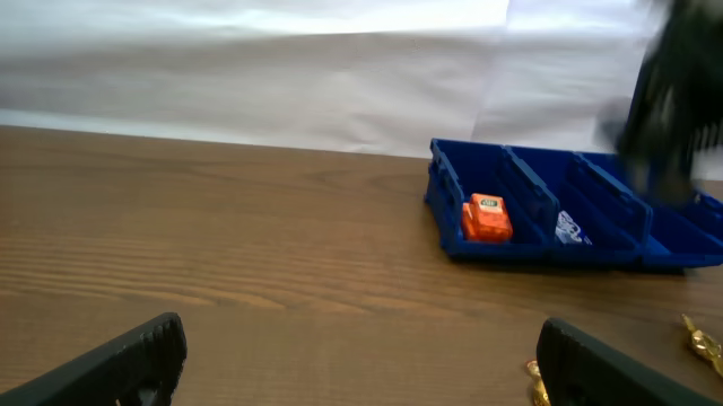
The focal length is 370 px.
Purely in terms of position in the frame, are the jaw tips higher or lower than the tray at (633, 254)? lower
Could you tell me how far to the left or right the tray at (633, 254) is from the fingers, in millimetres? 272 millimetres to the right
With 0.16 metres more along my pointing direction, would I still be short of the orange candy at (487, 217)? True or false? true
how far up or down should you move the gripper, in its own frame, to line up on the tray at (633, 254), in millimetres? 140 millimetres down
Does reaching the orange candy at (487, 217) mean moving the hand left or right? right
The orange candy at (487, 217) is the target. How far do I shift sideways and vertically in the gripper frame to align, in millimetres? 126 millimetres to the right, 114 millimetres down
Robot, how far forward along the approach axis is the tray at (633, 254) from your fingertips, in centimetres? 25.9 centimetres
